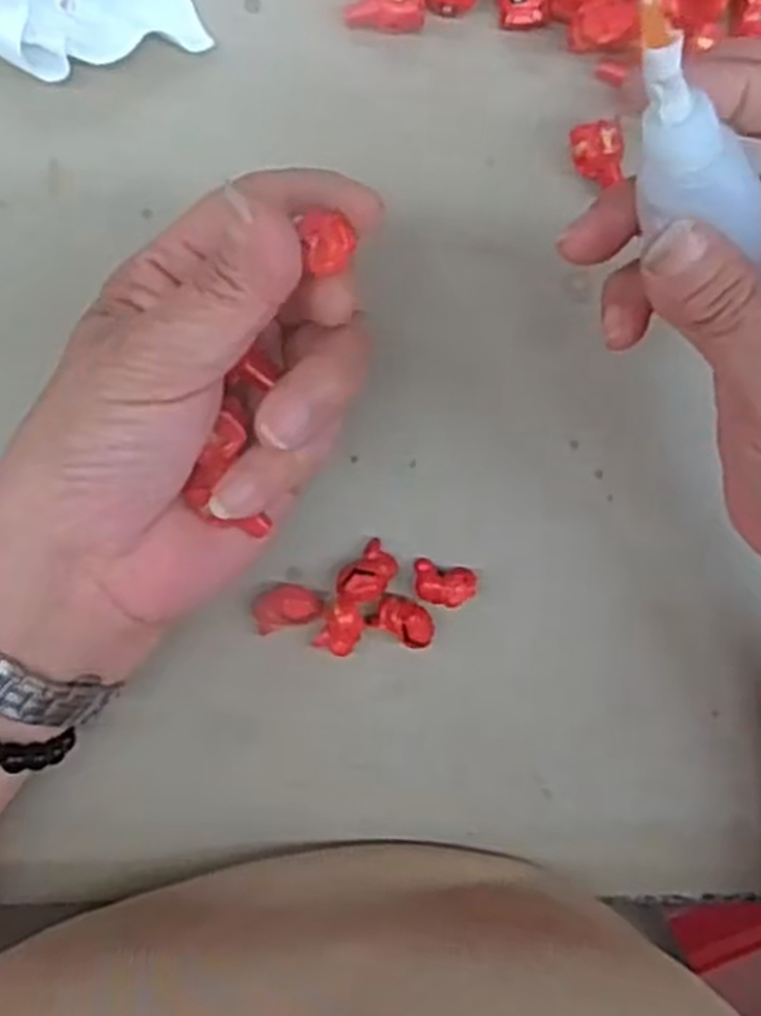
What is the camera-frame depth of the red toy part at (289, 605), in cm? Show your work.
Edge pixels: (252, 614), (323, 596)
True span parallel to the image plane ≈ 2.4 cm
Span in pixels = √((323 - 252)² + (614 - 596)²) = 73 px
Focal length ≈ 1010 px
Depth = focal length · true span / span in pixels = 1010 · 2.4 / 73 = 33.2 cm
